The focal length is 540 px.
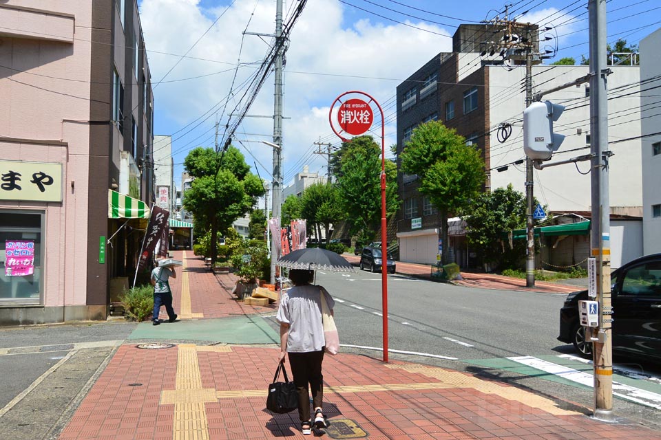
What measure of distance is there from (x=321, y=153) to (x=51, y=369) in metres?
67.2

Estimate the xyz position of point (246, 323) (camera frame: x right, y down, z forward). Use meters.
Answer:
(-2.08, 2.58, 13.44)

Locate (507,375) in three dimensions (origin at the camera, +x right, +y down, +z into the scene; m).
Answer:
(2.69, 2.37, 8.23)

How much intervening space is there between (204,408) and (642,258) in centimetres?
706

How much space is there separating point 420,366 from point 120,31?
550 inches

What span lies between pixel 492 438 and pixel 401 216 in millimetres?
47320

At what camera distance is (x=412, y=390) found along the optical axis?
696cm

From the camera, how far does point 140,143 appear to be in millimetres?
25344

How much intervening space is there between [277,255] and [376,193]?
28.8 m

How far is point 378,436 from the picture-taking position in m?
5.17

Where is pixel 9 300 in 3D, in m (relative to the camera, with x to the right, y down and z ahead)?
(-7.58, 1.89, 12.73)

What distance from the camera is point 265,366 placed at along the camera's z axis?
8.33 m

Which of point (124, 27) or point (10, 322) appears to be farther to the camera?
point (124, 27)

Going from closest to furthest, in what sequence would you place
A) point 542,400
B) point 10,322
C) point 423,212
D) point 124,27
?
1. point 542,400
2. point 10,322
3. point 124,27
4. point 423,212

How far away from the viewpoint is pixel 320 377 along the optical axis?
5.32 metres

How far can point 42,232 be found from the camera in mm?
12773

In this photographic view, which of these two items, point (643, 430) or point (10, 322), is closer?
point (643, 430)

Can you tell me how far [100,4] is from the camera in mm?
13711

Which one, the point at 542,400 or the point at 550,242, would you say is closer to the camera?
the point at 542,400

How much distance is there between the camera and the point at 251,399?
21.0 feet

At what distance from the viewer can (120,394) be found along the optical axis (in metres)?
6.49

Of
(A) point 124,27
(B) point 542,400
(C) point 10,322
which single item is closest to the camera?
(B) point 542,400

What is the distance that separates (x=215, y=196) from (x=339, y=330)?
21596 mm
